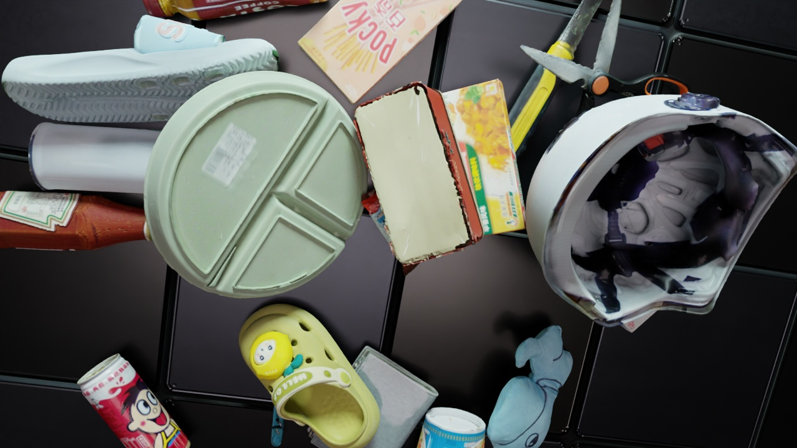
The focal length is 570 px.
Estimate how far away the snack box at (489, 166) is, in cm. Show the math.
Edge pixels: (472, 85), (508, 231)
Real span across the line of sight ≈ 15.8 cm
Apparent span = √((508 - 472)² + (231 - 85)²) = 150 px
Distance from the camera = focal length × real span / apparent span = 570 × 15.8 / 150 = 60.0 cm
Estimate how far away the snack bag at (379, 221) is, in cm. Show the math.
Edge pixels: (365, 193), (412, 271)
Real span across the line of sight ≈ 10.0 cm
Apparent span = √((412 - 365)² + (271 - 193)²) = 91 px
Distance from the camera = focal length × real span / apparent span = 570 × 10.0 / 91 = 62.6 cm
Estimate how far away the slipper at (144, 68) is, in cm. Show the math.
Edge pixels: (33, 113), (260, 38)
Real span across the line of sight ≈ 22.8 cm
Apparent span = √((260 - 33)² + (113 - 38)²) = 239 px
Distance from the camera = focal length × real span / apparent span = 570 × 22.8 / 239 = 54.4 cm
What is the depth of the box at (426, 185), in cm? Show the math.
Edge pixels: (384, 94), (437, 257)
Real span across the line of sight ≈ 17.0 cm
Apparent span = √((437 - 384)² + (257 - 94)²) = 171 px
Distance from the camera = focal length × real span / apparent span = 570 × 17.0 / 171 = 56.7 cm
